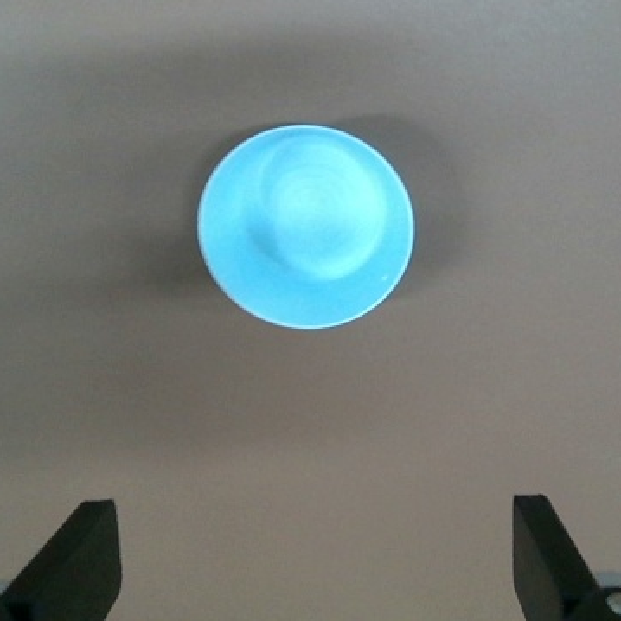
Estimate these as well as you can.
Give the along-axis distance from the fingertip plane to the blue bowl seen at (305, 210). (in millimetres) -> 265 millimetres.
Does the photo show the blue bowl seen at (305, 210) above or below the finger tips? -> Above.
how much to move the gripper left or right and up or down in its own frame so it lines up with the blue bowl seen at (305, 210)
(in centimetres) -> Left 2.1 centimetres / up 6.4 centimetres.
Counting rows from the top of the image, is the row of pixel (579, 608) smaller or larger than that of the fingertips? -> Larger.
